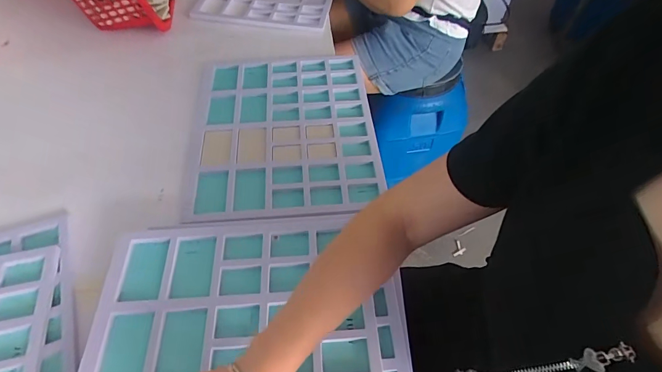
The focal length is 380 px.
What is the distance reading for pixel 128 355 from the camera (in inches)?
17.69

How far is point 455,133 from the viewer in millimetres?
1266

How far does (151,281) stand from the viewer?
521 millimetres

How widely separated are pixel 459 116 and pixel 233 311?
100.5 centimetres

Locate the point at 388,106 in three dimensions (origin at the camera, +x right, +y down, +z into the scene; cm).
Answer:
(17.0, -23.5, 111.8)

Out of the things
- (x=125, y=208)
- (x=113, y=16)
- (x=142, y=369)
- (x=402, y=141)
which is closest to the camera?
(x=142, y=369)

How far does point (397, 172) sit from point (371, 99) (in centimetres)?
32.4

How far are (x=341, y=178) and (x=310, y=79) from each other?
28.0 centimetres

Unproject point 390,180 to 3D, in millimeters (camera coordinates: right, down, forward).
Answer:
(208, -18, 1327)

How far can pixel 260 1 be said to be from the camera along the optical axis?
98.4 cm

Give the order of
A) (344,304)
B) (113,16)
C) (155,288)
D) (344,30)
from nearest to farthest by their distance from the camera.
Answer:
1. (344,304)
2. (155,288)
3. (113,16)
4. (344,30)

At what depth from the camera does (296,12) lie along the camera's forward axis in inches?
38.05

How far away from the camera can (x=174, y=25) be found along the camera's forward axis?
36.72 inches

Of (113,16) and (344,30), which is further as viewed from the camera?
(344,30)

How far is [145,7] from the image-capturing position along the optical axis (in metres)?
0.84

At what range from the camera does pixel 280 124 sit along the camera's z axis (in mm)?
735

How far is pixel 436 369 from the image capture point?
1.557ft

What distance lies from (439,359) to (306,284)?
22.0 centimetres

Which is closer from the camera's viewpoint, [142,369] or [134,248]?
[142,369]

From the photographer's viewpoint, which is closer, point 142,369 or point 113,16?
point 142,369

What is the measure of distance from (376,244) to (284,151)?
354 mm

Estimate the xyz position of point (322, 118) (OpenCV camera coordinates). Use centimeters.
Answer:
(-1.8, -13.3, 74.9)

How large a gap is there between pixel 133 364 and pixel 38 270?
0.24 m
